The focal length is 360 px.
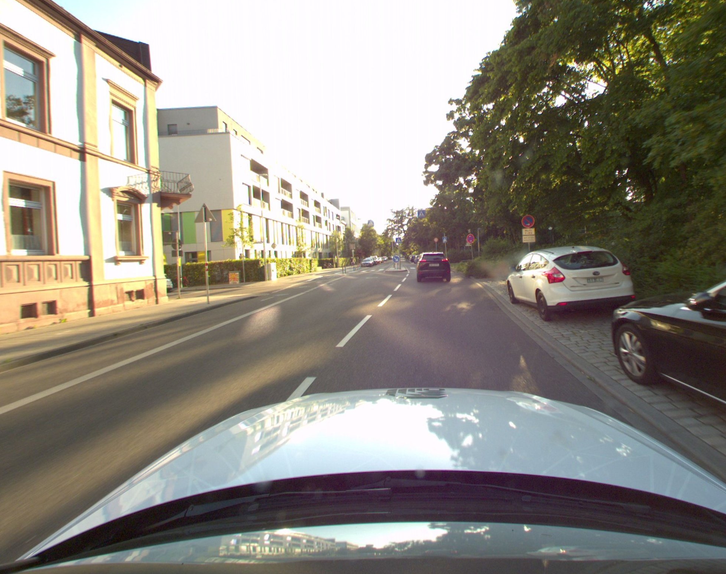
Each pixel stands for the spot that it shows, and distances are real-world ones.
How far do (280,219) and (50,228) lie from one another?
37.3 metres

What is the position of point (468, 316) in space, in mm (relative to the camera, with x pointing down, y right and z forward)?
(686, 2554, 8402)

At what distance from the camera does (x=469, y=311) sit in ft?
30.0

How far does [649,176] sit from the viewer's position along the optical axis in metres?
11.3

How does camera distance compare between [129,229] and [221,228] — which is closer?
[129,229]

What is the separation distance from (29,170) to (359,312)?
32.8 ft

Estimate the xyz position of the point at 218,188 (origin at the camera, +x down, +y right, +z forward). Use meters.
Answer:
(-9.18, -13.28, 35.28)

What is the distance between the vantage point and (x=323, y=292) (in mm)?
16169

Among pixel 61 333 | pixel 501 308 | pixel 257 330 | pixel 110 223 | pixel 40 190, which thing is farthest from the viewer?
pixel 110 223

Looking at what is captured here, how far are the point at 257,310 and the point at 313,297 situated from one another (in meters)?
2.93

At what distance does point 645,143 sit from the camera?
181 inches

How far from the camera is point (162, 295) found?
1640cm

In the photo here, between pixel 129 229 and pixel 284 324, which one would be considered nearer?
pixel 284 324

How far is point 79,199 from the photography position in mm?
12718

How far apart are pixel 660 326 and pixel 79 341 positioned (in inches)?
423

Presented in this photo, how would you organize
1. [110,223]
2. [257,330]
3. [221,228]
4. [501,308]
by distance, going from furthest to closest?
[221,228] > [110,223] > [501,308] > [257,330]

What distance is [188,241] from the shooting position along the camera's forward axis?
3610cm

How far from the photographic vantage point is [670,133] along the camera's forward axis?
390cm

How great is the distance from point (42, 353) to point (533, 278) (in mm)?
9911

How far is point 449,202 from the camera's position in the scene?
1916 inches

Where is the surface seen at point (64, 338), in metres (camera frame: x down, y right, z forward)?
(1.10, -6.75, 9.51)

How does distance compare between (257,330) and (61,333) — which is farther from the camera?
(61,333)

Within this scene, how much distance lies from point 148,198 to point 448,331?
1425 cm
